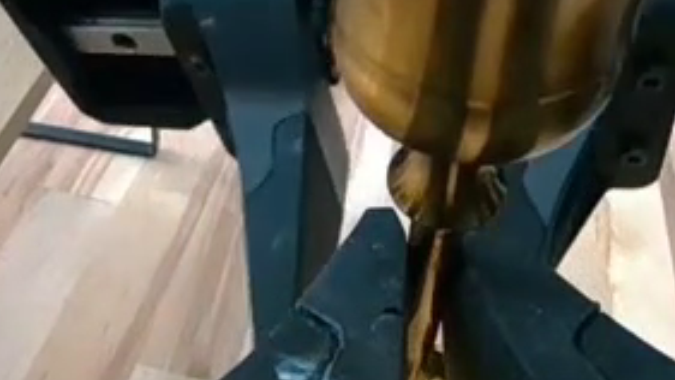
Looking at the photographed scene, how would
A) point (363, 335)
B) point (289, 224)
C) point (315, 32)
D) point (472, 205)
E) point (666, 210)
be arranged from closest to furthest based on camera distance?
point (363, 335) → point (472, 205) → point (289, 224) → point (315, 32) → point (666, 210)

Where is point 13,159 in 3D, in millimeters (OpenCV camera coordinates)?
(-189, -18, 455)

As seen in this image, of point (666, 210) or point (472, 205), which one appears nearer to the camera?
point (472, 205)

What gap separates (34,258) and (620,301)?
0.317 meters

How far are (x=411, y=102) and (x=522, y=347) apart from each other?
2.7 centimetres

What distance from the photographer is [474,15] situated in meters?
0.070

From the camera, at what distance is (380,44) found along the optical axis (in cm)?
7.8

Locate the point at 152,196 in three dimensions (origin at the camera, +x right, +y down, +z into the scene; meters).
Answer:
(-0.106, 0.003, 0.449)

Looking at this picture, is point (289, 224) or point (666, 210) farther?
point (666, 210)

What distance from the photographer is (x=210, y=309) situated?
0.400m

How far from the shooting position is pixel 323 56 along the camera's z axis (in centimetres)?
16.2

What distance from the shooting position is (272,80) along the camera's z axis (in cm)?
14.8

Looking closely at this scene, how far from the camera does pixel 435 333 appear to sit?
3.79 inches

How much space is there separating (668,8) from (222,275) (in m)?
0.307

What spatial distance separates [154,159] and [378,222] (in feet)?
1.265

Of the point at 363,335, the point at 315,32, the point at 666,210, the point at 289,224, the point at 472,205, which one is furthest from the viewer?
the point at 666,210

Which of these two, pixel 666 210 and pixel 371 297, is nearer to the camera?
pixel 371 297

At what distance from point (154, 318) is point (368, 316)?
33.6cm

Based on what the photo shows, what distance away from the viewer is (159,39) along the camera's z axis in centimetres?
17.3

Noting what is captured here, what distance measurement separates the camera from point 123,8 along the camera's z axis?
0.168 meters

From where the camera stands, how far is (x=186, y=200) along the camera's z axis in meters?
0.449

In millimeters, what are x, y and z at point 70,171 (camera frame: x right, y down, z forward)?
(-154, -11, 454)
